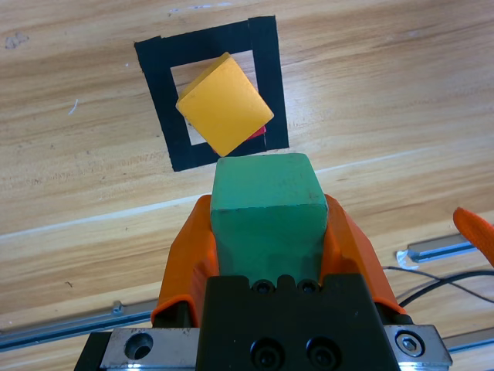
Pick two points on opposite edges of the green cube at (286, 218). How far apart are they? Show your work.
Actual span ≈ 4.3 cm
Opposite edges: (211, 221), (328, 217)
Span in pixels = sqrt((328 - 211)^2 + (221 - 217)^2) = 117 px
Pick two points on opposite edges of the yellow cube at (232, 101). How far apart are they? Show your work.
Actual span ≈ 3.8 cm
Opposite edges: (197, 130), (252, 86)
Span in pixels = sqrt((252 - 197)^2 + (130 - 86)^2) = 70 px
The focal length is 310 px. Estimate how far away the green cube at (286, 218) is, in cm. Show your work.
Distance = focal length * actual span / span in pixels = 310 * 4.3 / 117 = 11.4 cm
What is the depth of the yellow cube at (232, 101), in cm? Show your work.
Distance = focal length * actual span / span in pixels = 310 * 3.8 / 70 = 16.8 cm
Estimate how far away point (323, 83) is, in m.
0.242
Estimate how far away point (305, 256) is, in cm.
12.2
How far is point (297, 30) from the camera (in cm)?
22.2
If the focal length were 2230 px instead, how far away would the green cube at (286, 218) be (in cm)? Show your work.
Distance = focal length * actual span / span in pixels = 2230 * 4.3 / 117 = 82.0 cm
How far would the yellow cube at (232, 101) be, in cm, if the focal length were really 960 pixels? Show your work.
Distance = focal length * actual span / span in pixels = 960 * 3.8 / 70 = 52.1 cm
